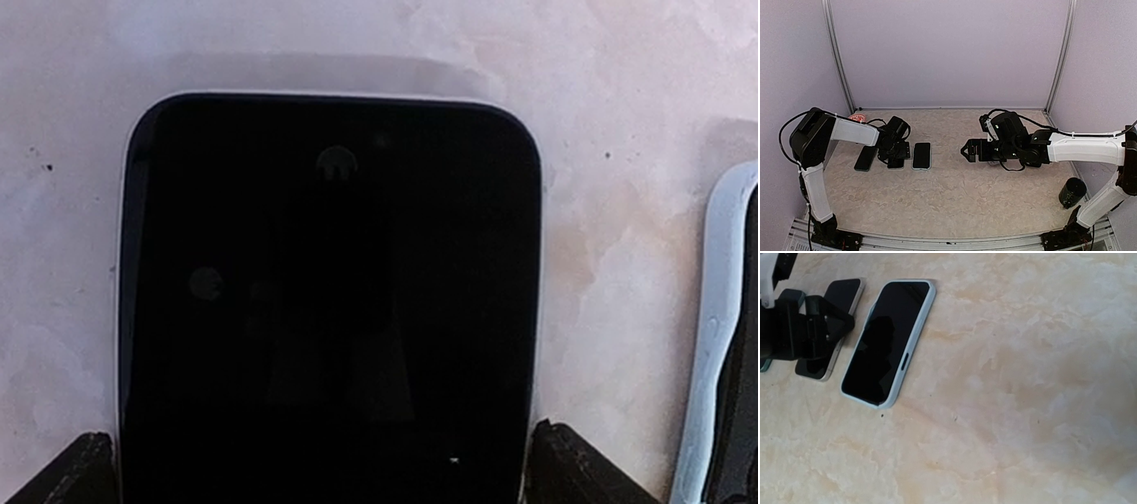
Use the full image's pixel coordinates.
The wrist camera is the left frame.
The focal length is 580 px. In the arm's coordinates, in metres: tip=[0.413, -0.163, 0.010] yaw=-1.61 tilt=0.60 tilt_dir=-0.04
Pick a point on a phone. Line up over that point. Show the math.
Phone: pixel (331, 308)
Going straight down, the gripper lands at: (323, 463)
Error right in the picture ≈ 0.002 m
Error up in the picture ≈ 0.029 m
Picture right, in the arm's axes = (cos(yaw), sin(yaw)) = (cos(-1.61), sin(-1.61)) = (-0.039, -0.999)
Picture up, in the arm's axes = (-sin(yaw), cos(yaw)) = (0.999, -0.039)
Move = error right · picture right + error up · picture up = 0.002 · (-0.039, -0.999) + 0.029 · (0.999, -0.039) = (0.029, -0.003) m
Target = tip + move = (0.413, -0.163) + (0.029, -0.003) = (0.442, -0.166) m
Distance to move = √(0.029² + (-0.003)²) = 0.029 m
Lined up before the move (within 0.02 m)? 0.029 ≥ 0.02, so no
